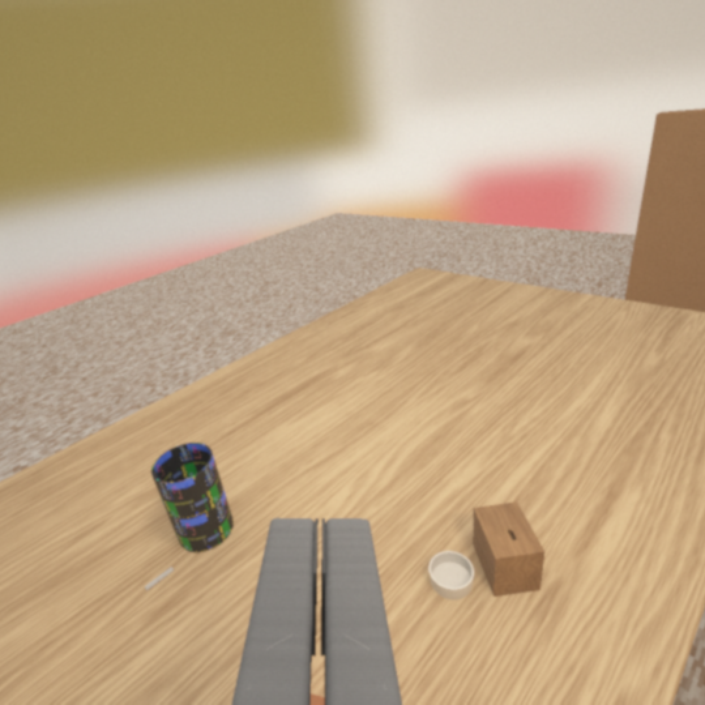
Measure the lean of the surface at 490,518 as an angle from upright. 90°
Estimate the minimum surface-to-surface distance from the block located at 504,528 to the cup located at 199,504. 29 cm
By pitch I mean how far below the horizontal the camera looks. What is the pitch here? 28°
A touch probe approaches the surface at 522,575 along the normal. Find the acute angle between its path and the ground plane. 0°
